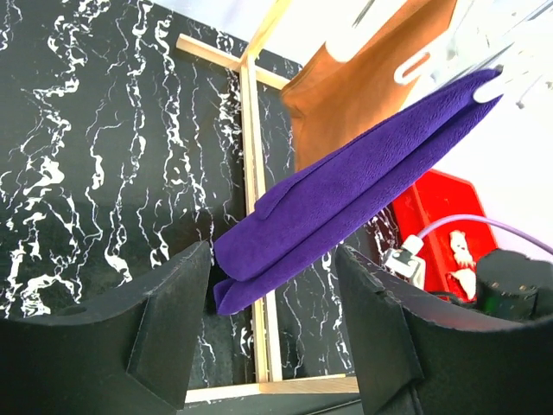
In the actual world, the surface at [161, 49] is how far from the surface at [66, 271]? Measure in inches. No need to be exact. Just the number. 17
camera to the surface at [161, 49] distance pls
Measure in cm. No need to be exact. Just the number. 61
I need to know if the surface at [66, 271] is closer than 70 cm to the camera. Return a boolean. true
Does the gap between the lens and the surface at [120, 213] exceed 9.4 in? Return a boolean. true
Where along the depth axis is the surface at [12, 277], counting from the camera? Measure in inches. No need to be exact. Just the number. 14
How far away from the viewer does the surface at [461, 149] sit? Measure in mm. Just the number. 945
